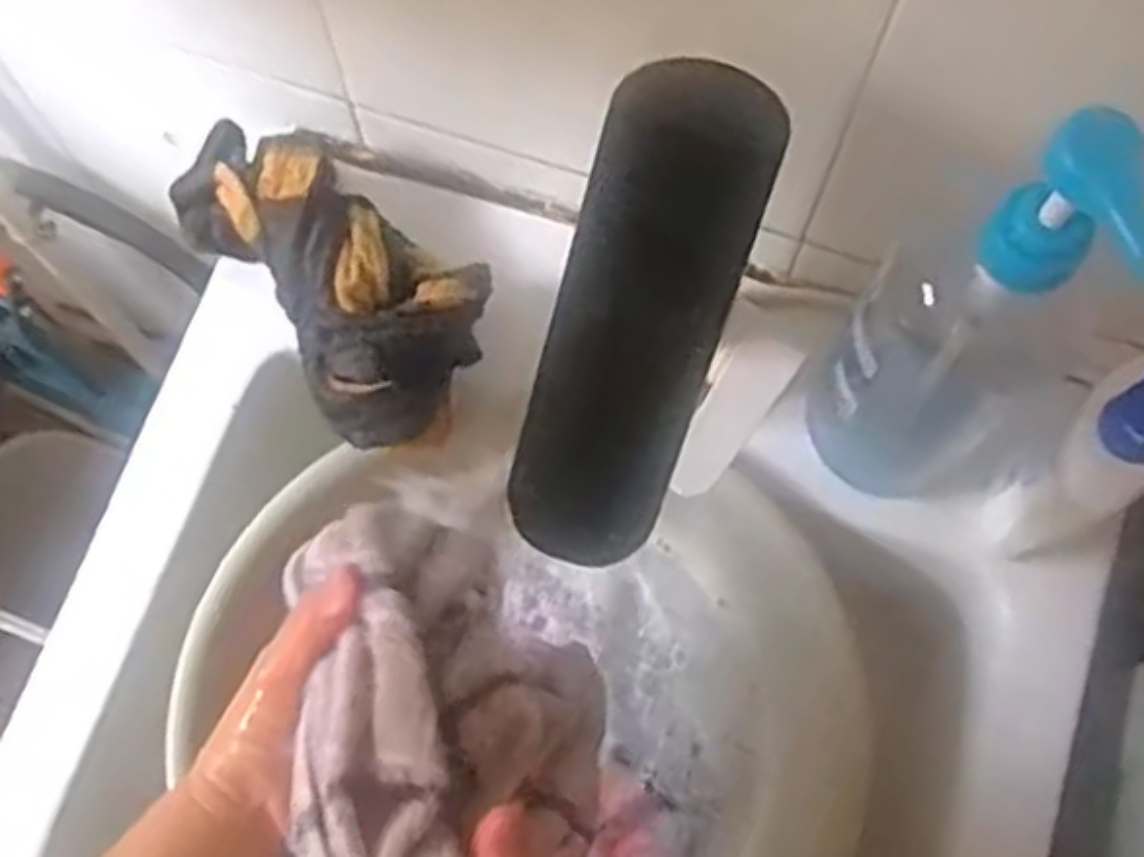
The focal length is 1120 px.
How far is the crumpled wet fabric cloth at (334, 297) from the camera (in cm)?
58.1
